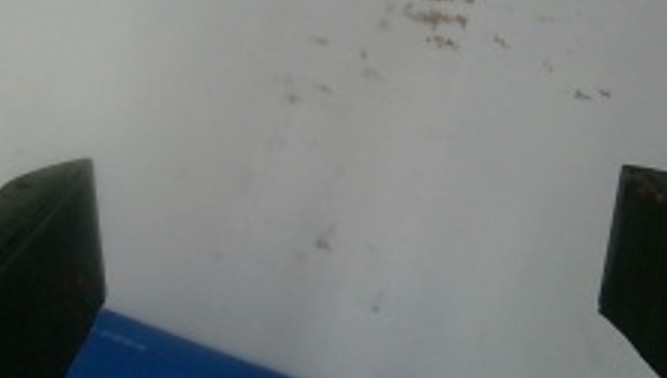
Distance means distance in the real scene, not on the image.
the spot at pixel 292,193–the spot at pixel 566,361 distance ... 0.16 m.
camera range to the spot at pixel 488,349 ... 0.33 m.
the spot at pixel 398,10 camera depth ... 0.31 m.
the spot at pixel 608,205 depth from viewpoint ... 0.31 m.
